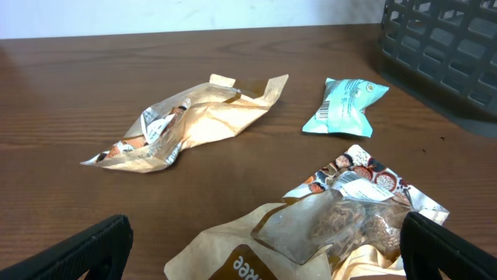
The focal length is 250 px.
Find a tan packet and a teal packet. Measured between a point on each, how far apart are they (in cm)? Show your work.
Tan packet: at (203, 116), depth: about 28.8 cm
Teal packet: at (351, 94), depth: about 30.3 cm
Offset across the image: about 17.8 cm
Depth offset = 30.3 - 28.8 = 1.5 cm
Distance = sqrt(offset across the image^2 + depth offset^2) = sqrt(17.8^2 + 1.5^2) = 17.9 cm
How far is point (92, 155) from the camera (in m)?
0.304
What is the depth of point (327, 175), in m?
0.266
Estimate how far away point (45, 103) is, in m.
0.383
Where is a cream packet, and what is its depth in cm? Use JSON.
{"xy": [238, 250], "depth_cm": 19.0}
